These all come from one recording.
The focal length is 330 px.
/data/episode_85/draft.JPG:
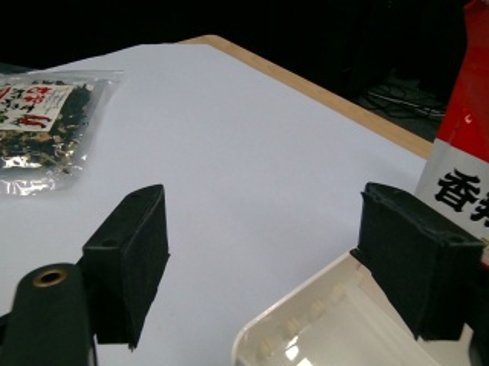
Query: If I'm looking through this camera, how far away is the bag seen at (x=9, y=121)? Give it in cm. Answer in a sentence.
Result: Measured from the camera, the bag seen at (x=9, y=121) is 37.9 centimeters away.
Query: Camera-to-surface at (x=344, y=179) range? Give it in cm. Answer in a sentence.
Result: The image puts the surface at (x=344, y=179) at a depth of 38.4 centimeters.
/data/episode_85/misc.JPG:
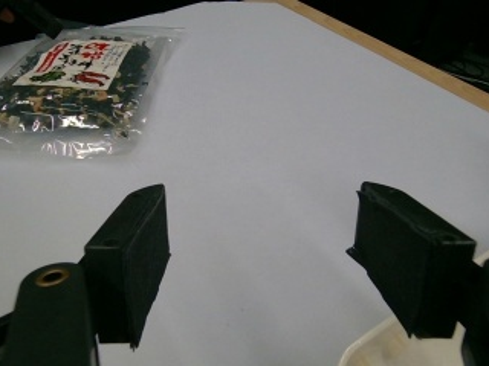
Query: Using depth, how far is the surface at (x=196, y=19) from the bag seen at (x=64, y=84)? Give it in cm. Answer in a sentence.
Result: The 3D distance between the surface at (x=196, y=19) and the bag seen at (x=64, y=84) comes to 26.2 centimeters.
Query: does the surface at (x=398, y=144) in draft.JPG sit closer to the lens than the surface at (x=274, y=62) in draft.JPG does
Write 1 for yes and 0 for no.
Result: 1
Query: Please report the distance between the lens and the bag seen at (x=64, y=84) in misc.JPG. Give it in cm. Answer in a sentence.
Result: The distance between the camera and the bag seen at (x=64, y=84) in misc.JPG comes out to 34.4 centimeters.
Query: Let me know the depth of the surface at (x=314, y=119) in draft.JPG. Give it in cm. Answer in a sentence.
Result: From where the picture was taken, the surface at (x=314, y=119) in draft.JPG is about 47.1 centimeters away.
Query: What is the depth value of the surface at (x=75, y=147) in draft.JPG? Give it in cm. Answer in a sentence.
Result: In camera coordinates, the surface at (x=75, y=147) in draft.JPG has a depth of 37.1 centimeters.
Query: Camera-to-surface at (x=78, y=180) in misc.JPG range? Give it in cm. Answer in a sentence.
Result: The image puts the surface at (x=78, y=180) in misc.JPG at a depth of 28.7 centimeters.
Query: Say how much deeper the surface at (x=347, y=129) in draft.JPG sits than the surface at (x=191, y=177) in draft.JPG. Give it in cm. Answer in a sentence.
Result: The front-to-back separation from the surface at (x=191, y=177) in draft.JPG back to the surface at (x=347, y=129) in draft.JPG is 9.2 centimeters.
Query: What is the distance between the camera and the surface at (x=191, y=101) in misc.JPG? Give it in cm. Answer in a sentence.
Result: From where the picture was taken, the surface at (x=191, y=101) in misc.JPG is about 37.2 centimeters away.
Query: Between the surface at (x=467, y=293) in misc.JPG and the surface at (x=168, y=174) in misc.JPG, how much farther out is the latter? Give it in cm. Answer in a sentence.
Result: From the viewpoint, the surface at (x=168, y=174) in misc.JPG is farther than the surface at (x=467, y=293) in misc.JPG by approximately 22.6 centimeters.
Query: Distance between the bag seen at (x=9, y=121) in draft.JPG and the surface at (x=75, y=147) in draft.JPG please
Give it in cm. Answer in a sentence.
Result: The vector from the bag seen at (x=9, y=121) in draft.JPG to the surface at (x=75, y=147) in draft.JPG has a length of 9.0 centimeters.
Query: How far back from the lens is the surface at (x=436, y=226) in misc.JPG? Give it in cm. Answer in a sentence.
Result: The distance between the camera and the surface at (x=436, y=226) in misc.JPG comes out to 7.4 centimeters.
